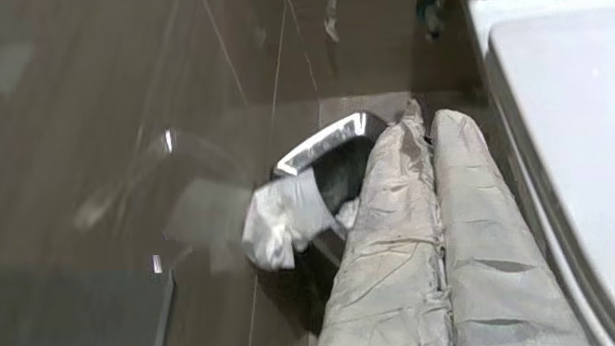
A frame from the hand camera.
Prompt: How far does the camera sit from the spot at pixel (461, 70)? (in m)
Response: Roughly 1.108 meters from the viewpoint.

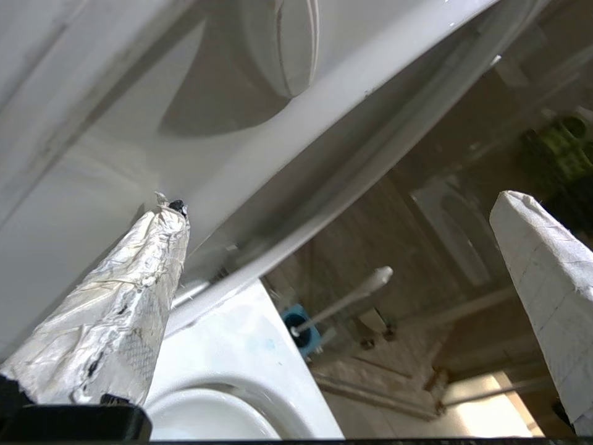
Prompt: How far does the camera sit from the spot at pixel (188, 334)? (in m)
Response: Roughly 0.415 meters from the viewpoint.

